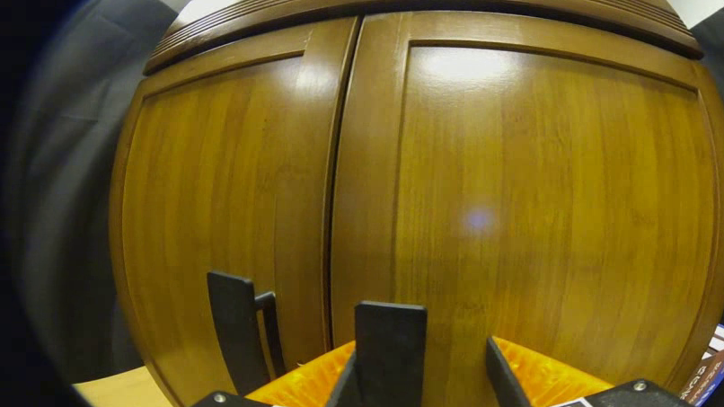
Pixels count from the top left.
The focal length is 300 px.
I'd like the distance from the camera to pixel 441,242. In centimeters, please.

Somewhere near 11.8 cm.

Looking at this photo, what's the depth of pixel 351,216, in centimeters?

I'd estimate 13.1 cm.

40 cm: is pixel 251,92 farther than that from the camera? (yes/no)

no

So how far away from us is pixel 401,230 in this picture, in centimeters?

Looks like 12.3 cm.

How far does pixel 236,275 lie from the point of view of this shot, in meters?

0.157 m from the camera.

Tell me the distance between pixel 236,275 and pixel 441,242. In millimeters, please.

Approximately 121 mm.

